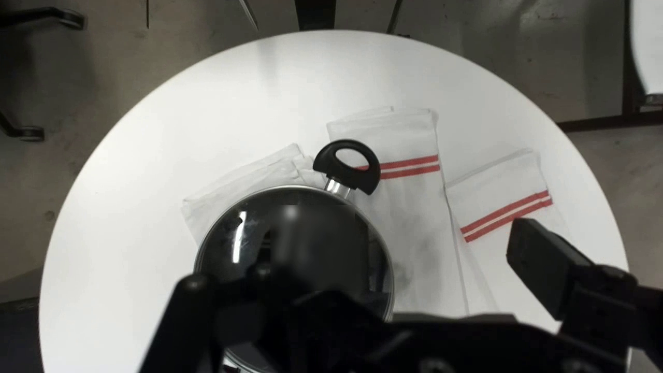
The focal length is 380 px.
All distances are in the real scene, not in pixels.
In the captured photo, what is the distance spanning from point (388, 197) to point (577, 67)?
3.812 ft

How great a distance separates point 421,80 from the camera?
56.5cm

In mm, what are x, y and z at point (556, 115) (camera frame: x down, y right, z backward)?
(-255, 783, -1330)

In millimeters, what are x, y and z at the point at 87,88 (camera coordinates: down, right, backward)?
(-345, -847, -1315)

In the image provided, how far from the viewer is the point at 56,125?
1.32 metres

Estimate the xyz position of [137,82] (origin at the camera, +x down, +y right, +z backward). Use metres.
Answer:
(-0.365, -0.671, -1.309)

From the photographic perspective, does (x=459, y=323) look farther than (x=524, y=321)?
No

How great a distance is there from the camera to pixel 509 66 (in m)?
1.32

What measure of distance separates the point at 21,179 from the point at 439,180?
4.820 ft

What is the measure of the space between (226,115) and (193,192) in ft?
0.42

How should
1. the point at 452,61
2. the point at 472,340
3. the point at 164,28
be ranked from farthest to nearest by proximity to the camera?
1. the point at 164,28
2. the point at 452,61
3. the point at 472,340

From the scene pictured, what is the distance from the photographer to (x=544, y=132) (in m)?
0.57

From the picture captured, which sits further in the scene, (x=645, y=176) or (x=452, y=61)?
(x=645, y=176)

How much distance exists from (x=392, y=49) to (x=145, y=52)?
3.512 feet

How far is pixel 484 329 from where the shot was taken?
94 mm

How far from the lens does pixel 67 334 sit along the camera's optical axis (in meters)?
0.60

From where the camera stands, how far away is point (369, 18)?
1.31 meters

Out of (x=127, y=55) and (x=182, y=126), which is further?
(x=127, y=55)

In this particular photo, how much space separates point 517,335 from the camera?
0.09 meters

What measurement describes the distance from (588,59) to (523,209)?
1.08 meters

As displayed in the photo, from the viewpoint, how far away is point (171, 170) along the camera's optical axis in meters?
0.58

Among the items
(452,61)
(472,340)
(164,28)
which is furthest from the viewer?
(164,28)

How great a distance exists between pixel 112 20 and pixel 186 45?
0.881 ft
